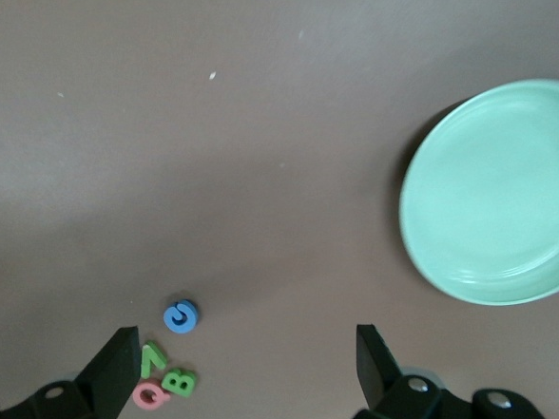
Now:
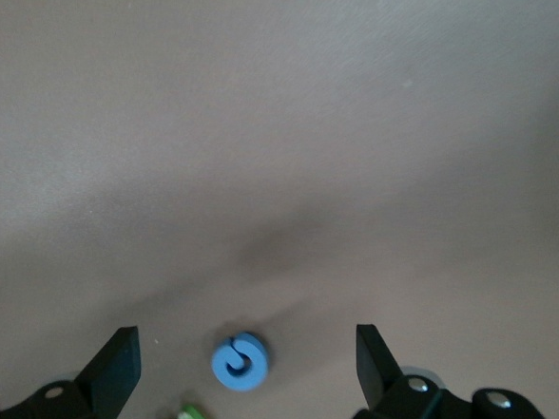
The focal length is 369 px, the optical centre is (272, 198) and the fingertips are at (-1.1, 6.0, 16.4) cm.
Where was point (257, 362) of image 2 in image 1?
[190, 317]
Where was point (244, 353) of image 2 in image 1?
[183, 312]
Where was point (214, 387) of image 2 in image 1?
[165, 330]
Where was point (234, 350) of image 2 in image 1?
[177, 309]
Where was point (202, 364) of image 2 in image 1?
[158, 316]
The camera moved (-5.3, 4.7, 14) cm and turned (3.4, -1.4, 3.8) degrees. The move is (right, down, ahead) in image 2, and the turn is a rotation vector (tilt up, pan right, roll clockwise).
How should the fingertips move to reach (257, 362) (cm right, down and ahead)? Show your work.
In image 1: (190, 317)
Lens distortion: small
Without the rotation = (190, 317) rotated by (-3.4, 1.4, -3.8) degrees = (207, 346)
Disparity in x = 207 - 257 = -50 px
Pixels from centre = 207 - 272 = -65 px
Depth = (focal length * move right - pixels from centre * move ahead) / disparity = (369 * (-5.3) - (-65) * 14) / (-50) = (-1955.7 - (-910)) / (-50) = -1045.7 / (-50) = 20.9 cm
Right of the camera = (x - centre x) * depth / focal length = (257 - 272) * 20.9 / 369 = -0.8 cm
Down from the camera = (y - centre y) * depth / focal length = (362 - 198) * 20.9 / 369 = 9.3 cm
From the fingertips = (right, down, depth) - fingertips = (-0.8, 9.3, 20.9) - (-1.1, 6.0, 16.4) = (0.3, 3.3, 4.5) cm
Between the fingers? no
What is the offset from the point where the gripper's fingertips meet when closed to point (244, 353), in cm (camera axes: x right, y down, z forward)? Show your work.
In image 1: (183, 312)
Lens distortion: small
Without the rotation = (183, 312) rotated by (-3.4, 1.4, -3.8) degrees = (199, 341)
Disparity in x = 199 - 244 = -45 px
Pixels from centre = 199 - 272 = -73 px
Depth = (focal length * move right - pixels from centre * move ahead) / disparity = (369 * (-5.3) - (-73) * 14) / (-45) = (-1955.7 - (-1022)) / (-45) = -933.7 / (-45) = 20.7 cm
Right of the camera = (x - centre x) * depth / focal length = (244 - 272) * 20.7 / 369 = -1.6 cm
Down from the camera = (y - centre y) * depth / focal length = (353 - 198) * 20.7 / 369 = 8.7 cm
From the fingertips = (right, down, depth) - fingertips = (-1.6, 8.7, 20.7) - (-1.1, 6.0, 16.4) = (-0.5, 2.7, 4.3) cm
Between the fingers? no
